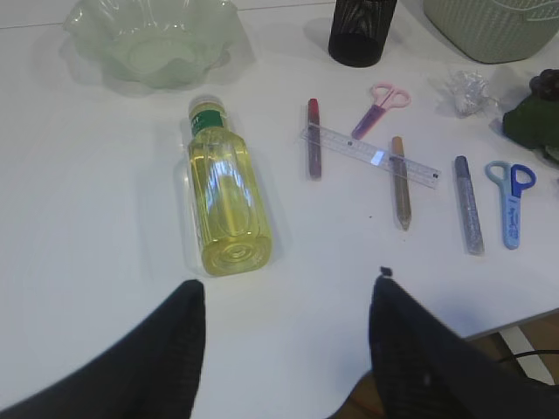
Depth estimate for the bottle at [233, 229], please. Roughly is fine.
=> 0.36 metres.
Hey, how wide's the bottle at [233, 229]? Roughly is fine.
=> 0.06 metres.
